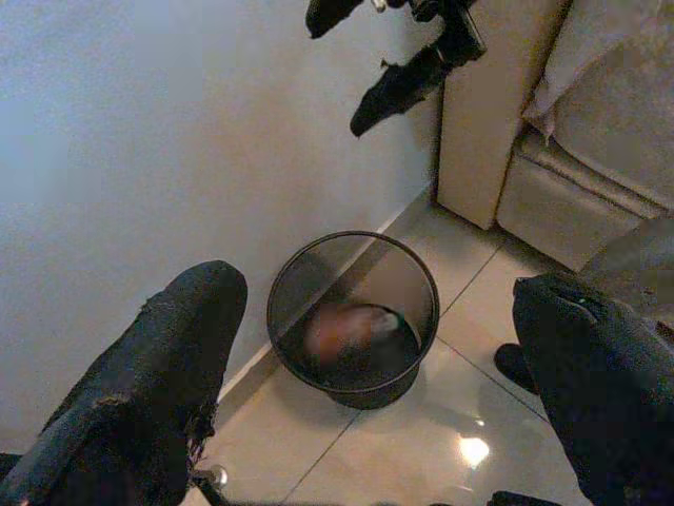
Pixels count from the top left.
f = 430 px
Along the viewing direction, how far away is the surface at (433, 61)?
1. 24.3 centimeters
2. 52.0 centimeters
1
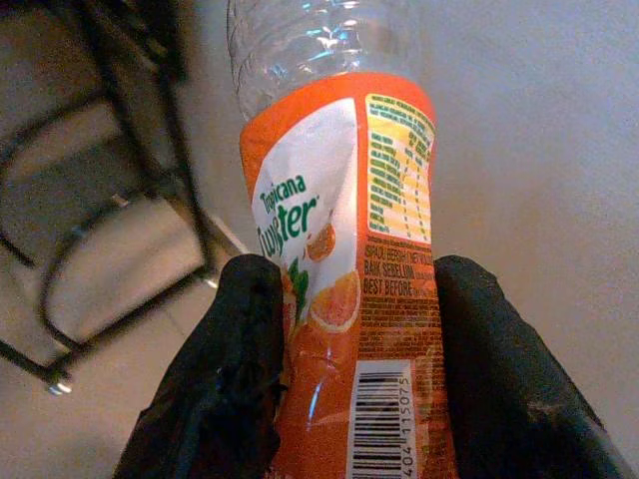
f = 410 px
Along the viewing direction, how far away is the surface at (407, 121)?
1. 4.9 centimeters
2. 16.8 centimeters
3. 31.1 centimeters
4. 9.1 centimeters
4
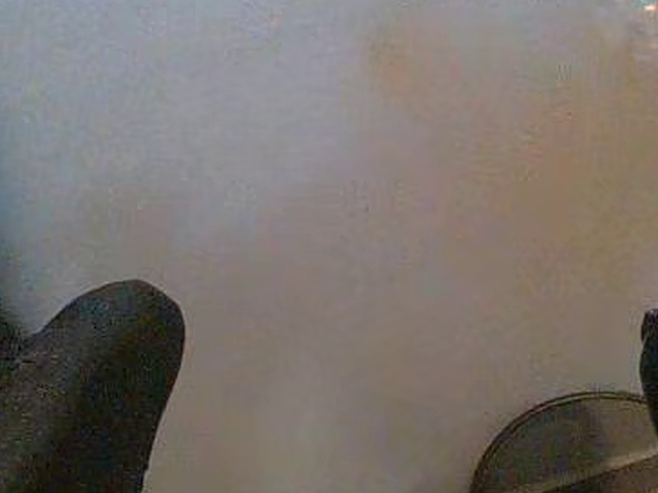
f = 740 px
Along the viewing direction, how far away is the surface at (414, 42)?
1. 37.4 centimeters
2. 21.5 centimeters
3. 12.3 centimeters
1
